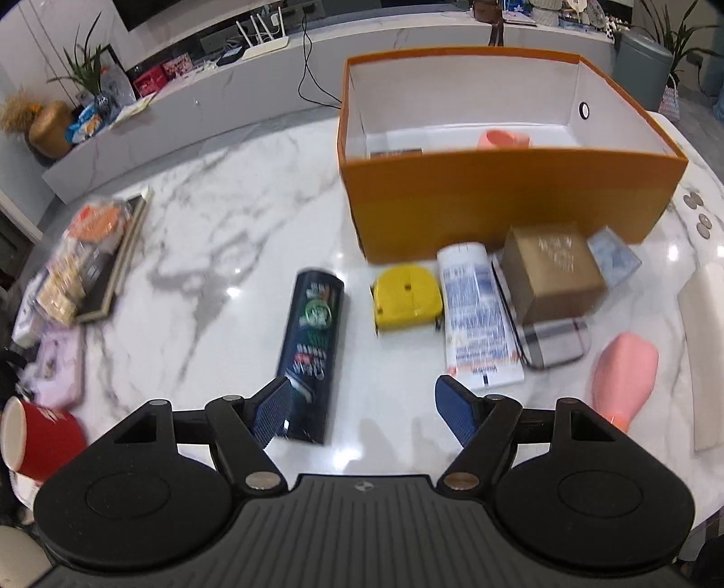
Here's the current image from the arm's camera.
Operator: Please report the distance between the lens and point x=364, y=93. [mm] No need to be exact. Write numbers in words.
Robot: three hundred thirty-seven millimetres
Operator: Point x=127, y=238 to point x=199, y=339, how far, in mm? No need to be exact. Write numbers in words.
Robot: two hundred twenty millimetres
Operator: Okay, point x=509, y=414 versus point x=199, y=339: which one's closer to the camera?
Robot: point x=509, y=414
Operator: How far away from the viewer does point x=408, y=442 sit, in mm? No need to be exact. Write numbers in words.
Robot: two hundred twenty millimetres
Operator: Give the depth of point x=266, y=74 relative to the camera. [mm] No need to be exact. Write numbers in words.
Robot: one thousand sixty-eight millimetres
